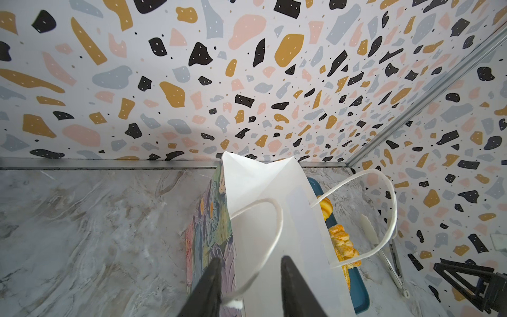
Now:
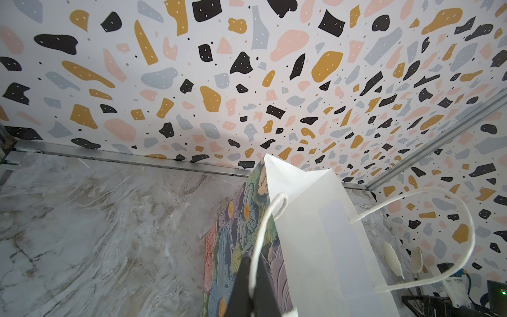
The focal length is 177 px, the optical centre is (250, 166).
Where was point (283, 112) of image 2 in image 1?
[253, 100]
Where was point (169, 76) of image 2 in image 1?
[123, 75]
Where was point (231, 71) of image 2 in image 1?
[190, 64]
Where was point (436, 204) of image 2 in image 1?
[409, 173]
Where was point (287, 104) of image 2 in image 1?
[255, 92]
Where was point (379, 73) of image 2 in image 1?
[343, 52]
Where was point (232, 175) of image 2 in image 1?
[211, 168]
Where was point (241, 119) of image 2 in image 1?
[210, 111]
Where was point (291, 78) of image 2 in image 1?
[254, 65]
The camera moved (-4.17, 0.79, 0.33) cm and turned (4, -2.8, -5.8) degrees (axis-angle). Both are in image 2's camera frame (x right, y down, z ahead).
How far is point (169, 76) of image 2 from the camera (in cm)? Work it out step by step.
Match in image 1: (123, 75)
Lens distortion: small, but non-square pixels can throw off triangulation
Estimated depth ≈ 32.7 cm
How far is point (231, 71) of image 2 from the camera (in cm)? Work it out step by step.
Match in image 1: (190, 64)
Lens distortion: small, but non-square pixels can throw off triangulation
Estimated depth ≈ 34.4 cm
